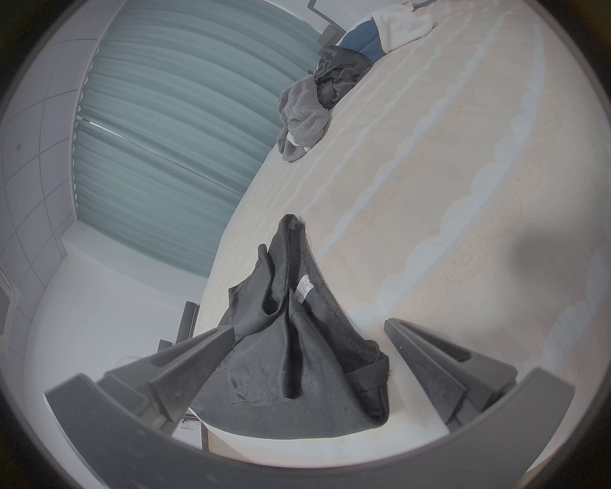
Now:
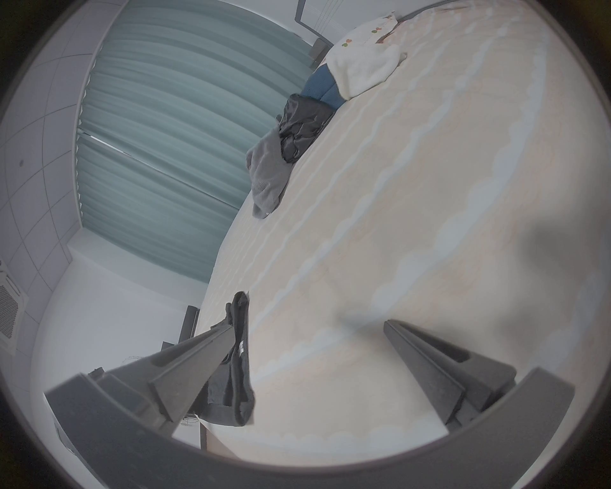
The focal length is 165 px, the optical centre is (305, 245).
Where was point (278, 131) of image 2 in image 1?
[314, 78]
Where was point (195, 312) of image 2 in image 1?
[194, 308]
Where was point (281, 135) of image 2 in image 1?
[317, 81]
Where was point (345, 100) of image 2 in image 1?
[384, 53]
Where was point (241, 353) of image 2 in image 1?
[306, 293]
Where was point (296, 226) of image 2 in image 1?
[375, 119]
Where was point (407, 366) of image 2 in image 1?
on the gripper
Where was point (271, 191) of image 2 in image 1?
[316, 120]
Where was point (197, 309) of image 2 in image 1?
[196, 306]
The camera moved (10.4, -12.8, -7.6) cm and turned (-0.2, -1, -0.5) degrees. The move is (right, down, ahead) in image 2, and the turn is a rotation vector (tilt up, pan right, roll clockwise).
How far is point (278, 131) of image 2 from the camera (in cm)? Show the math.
Match in image 1: (314, 78)
Lens distortion: too large to triangulate
Depth by eye: about 38.7 cm
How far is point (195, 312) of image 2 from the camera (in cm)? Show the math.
Match in image 1: (194, 308)
Lens distortion: too large to triangulate
Depth by eye: about 215.6 cm
